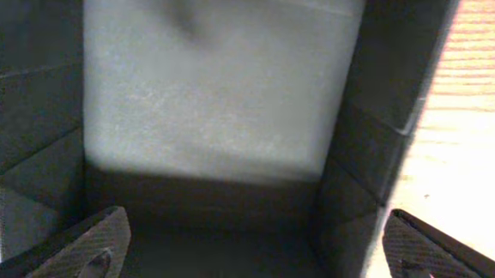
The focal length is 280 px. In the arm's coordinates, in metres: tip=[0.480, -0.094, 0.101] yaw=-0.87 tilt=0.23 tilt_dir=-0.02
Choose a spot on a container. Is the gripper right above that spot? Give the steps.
Container: pixel (219, 98)
Spot straight below the gripper: (229, 129)
Offset right in the image ≈ -0.008 m
Offset up in the image ≈ 0.022 m
Image right, in the arm's axes = (cos(yaw), sin(yaw)) = (cos(-0.87), sin(-0.87)) = (0.645, -0.764)
Image up, in the arm's axes = (-sin(yaw), cos(yaw)) = (0.764, 0.645)
Move = offset right × image right + offset up × image up = -0.008 × (0.645, -0.764) + 0.022 × (0.764, 0.645) = (0.012, 0.020) m
New position = tip + move = (0.480, -0.094) + (0.012, 0.020) = (0.492, -0.074) m
Distance to move = √(0.012² + 0.020²) = 0.023 m
Lined up (within 0.02 m)? 0.023 ≥ 0.02, so no
